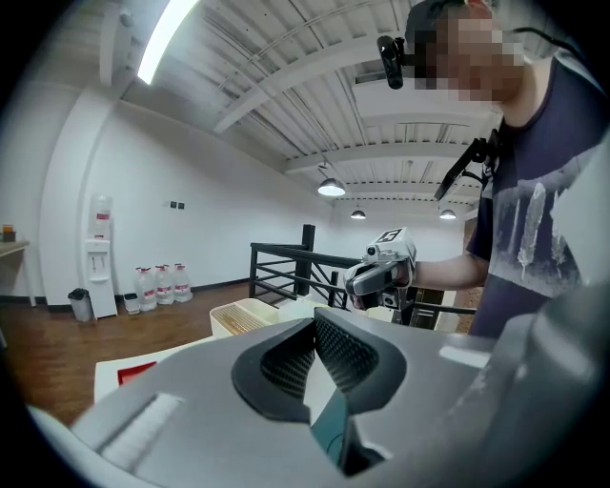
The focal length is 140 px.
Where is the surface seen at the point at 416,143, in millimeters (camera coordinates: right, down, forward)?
(1822, -1658, 1840)

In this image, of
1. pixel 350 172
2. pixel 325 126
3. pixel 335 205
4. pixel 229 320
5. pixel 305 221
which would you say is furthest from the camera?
pixel 335 205

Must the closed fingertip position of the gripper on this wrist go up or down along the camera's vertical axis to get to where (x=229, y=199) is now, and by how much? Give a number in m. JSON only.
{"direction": "up", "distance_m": 0.792}

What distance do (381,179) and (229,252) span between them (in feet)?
13.095

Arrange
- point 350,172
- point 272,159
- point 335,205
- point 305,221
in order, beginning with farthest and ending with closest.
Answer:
1. point 335,205
2. point 305,221
3. point 350,172
4. point 272,159

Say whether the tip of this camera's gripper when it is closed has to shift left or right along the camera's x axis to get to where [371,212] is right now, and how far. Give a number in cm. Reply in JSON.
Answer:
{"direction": "right", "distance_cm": 214.3}

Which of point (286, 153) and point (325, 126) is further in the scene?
point (286, 153)

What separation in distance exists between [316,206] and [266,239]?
7.365 feet

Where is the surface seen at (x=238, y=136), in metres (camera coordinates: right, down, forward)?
(-1.306, -1.927, 2.176)

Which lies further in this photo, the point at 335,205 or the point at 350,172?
the point at 335,205

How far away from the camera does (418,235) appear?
3952 mm

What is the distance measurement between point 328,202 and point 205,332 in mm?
5050

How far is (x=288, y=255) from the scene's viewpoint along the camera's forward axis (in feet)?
4.039

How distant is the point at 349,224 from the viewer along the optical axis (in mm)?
5042

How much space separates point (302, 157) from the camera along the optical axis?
2.908 metres

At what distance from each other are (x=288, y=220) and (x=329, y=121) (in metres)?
2.391

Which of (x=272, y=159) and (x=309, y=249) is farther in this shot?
(x=272, y=159)

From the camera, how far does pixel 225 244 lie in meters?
2.384

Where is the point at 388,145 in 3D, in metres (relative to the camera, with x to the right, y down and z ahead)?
(1.389, -1.671, 2.070)

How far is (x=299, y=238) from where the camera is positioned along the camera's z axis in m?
4.091

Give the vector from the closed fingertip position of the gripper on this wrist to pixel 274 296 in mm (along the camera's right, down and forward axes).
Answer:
(-473, 718, 1746)

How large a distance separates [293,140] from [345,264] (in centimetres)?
257.8

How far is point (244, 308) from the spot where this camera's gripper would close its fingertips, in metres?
0.319

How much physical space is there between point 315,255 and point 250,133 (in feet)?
8.762

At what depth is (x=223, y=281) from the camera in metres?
2.378

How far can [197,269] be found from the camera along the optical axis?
1.992 metres

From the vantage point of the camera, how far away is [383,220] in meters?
4.510
